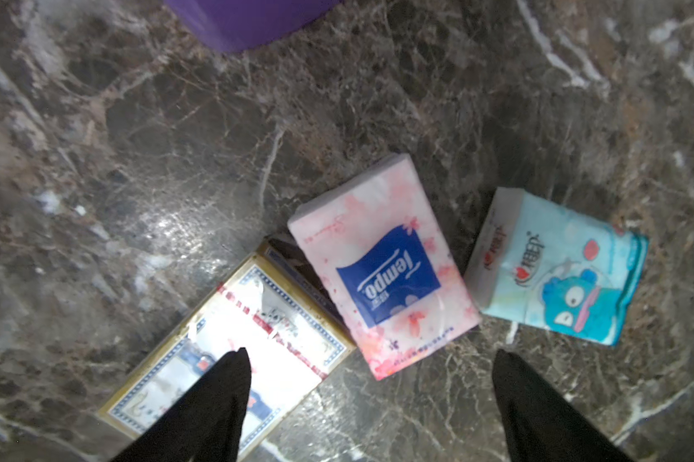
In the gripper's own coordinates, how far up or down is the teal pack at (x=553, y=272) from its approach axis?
11 mm up
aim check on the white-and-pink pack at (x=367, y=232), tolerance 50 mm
yes
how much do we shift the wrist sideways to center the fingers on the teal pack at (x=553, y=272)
74 mm to the right
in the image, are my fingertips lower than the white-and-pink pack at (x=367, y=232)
yes
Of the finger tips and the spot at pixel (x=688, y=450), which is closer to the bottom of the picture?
the spot at pixel (x=688, y=450)
